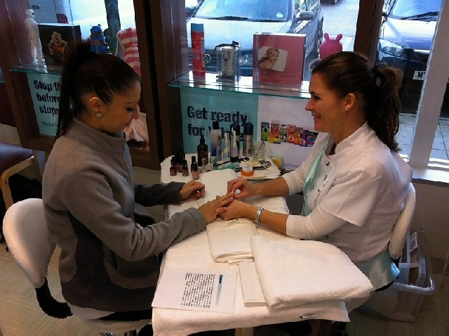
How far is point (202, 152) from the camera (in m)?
1.81
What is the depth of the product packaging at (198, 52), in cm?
188.7
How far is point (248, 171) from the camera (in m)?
1.69
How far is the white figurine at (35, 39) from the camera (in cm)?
218.4
